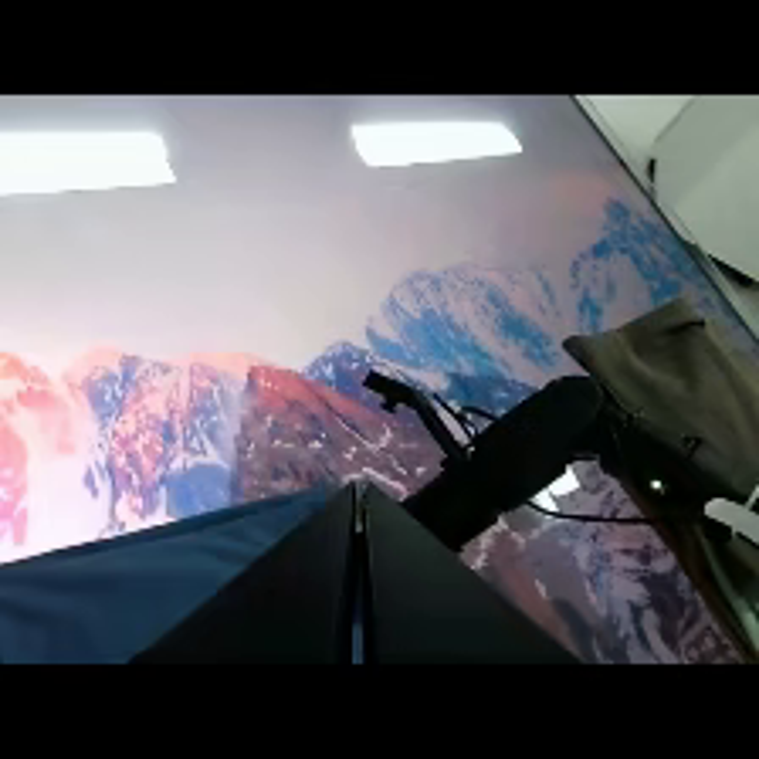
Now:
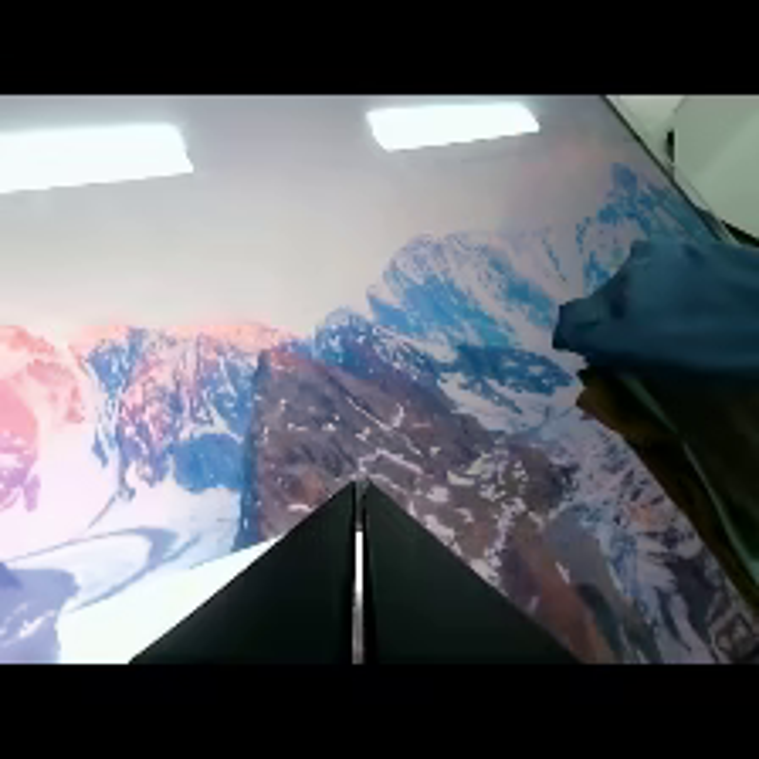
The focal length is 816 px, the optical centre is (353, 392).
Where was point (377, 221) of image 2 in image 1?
[374, 252]
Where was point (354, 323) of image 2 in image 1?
[347, 350]
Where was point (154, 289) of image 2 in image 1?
[148, 316]
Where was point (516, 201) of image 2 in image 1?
[511, 235]
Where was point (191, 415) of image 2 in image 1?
[184, 444]
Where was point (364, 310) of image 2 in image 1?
[361, 342]
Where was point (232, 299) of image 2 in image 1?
[227, 328]
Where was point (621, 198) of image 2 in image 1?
[614, 232]
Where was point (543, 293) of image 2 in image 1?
[539, 328]
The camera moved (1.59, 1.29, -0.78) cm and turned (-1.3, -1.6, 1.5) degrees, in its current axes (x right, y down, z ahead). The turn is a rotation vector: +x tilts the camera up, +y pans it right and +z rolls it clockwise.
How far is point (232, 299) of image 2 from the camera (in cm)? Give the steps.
In image 1: (227, 328)
Lens distortion: small
With the camera's turn undone = (227, 328) rotated by (1.3, 1.6, -1.5) degrees = (248, 313)
Disparity in x = 248 − 232 = 16 px
Pixels from centre = 248 − 353 = -105 px
Depth = (focal length × move right − pixels from centre × move ahead) ÷ disparity = (816 × 1.59 − (-105) × (-0.78)) ÷ 16 = (1297.44 − 81.9) ÷ 16 = 1215.54 ÷ 16 = 76.0 cm
